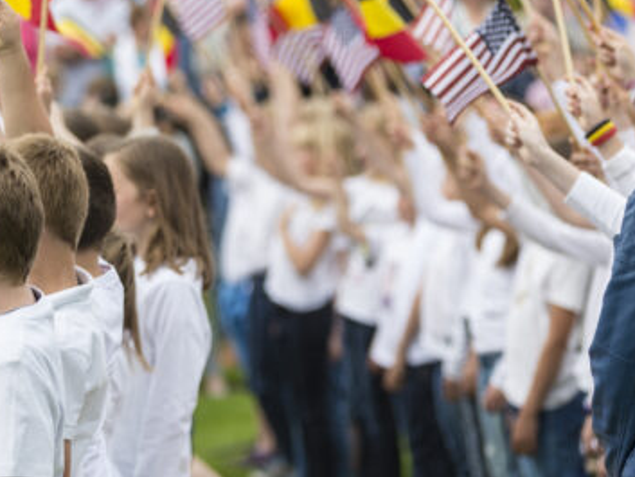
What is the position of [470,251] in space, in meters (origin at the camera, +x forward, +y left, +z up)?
(16.63, -0.72, -0.06)

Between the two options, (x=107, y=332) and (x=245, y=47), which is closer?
(x=107, y=332)

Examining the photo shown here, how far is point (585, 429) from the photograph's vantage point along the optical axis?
40.8 feet

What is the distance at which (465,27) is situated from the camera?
16.1 meters

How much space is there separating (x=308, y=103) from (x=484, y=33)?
9.26m

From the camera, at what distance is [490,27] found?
456 inches

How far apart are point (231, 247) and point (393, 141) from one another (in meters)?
5.49

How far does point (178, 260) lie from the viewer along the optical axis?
1127 cm

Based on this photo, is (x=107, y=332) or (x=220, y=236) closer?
(x=107, y=332)

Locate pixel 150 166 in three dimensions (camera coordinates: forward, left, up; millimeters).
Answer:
(11314, 538, 231)

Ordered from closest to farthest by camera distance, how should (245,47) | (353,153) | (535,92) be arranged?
(535,92) < (353,153) < (245,47)

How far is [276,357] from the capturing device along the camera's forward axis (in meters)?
20.1

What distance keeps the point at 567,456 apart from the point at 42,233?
5.76 metres

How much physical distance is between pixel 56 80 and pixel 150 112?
10.2 m

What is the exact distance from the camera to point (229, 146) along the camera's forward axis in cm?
2614

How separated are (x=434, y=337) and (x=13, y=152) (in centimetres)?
897

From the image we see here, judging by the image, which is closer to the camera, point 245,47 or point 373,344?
point 373,344

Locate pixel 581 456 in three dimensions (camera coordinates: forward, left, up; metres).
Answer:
(13.64, -1.02, -0.84)

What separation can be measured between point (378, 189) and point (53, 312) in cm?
1124

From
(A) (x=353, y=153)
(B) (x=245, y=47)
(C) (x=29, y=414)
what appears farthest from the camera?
(B) (x=245, y=47)

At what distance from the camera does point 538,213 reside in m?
11.3

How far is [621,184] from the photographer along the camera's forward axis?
976 cm

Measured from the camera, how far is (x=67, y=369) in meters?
7.72
